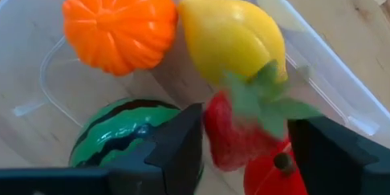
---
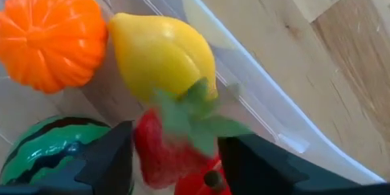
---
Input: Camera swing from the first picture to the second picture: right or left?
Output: right
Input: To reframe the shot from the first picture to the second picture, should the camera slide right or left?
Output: right
